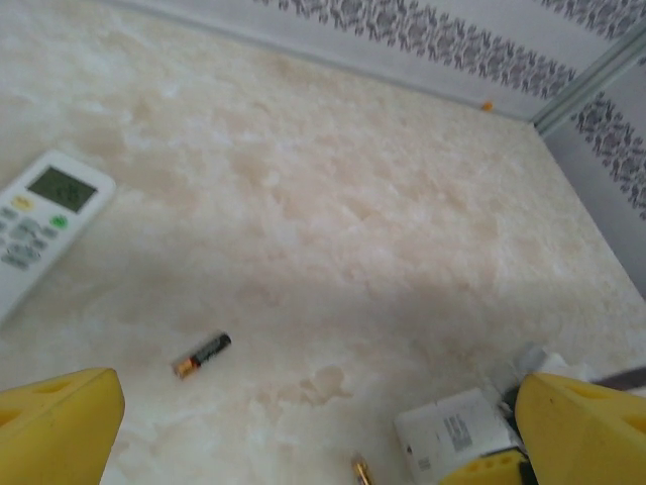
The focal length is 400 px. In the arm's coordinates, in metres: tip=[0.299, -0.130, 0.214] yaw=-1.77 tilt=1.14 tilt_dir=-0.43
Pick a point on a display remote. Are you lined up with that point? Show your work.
Display remote: at (45, 217)
Where the gripper would land, going straight down: (170, 477)
Gap right in the picture ≈ -0.120 m
Gap up in the picture ≈ 0.146 m
Picture right, in the arm's axes = (cos(yaw), sin(yaw)) = (cos(-1.77), sin(-1.77)) = (-0.198, -0.980)
Picture up, in the arm's axes = (-sin(yaw), cos(yaw)) = (0.980, -0.198)
Move = gap right × picture right + gap up × picture up = -0.120 × (-0.198, -0.980) + 0.146 × (0.980, -0.198) = (0.167, 0.089) m
Target = tip + move = (0.299, -0.130) + (0.167, 0.089) = (0.466, -0.041) m
Distance to move = √(0.167² + 0.089²) = 0.189 m
Lined up (within 0.02 m)? 0.189 ≥ 0.02, so no
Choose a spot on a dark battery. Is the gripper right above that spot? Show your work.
Dark battery: at (202, 354)
Where the gripper would land, going straight down: (170, 477)
Gap right in the picture ≈ 0.003 m
Gap up in the picture ≈ 0.074 m
Picture right, in the arm's axes = (cos(yaw), sin(yaw)) = (cos(-1.77), sin(-1.77)) = (-0.198, -0.980)
Picture up, in the arm's axes = (-sin(yaw), cos(yaw)) = (0.980, -0.198)
Move = gap right × picture right + gap up × picture up = 0.003 × (-0.198, -0.980) + 0.074 × (0.980, -0.198) = (0.072, -0.018) m
Target = tip + move = (0.299, -0.130) + (0.072, -0.018) = (0.371, -0.148) m
Distance to move = √(0.072² + (-0.018)²) = 0.074 m
Lined up (within 0.02 m)? 0.074 ≥ 0.02, so no
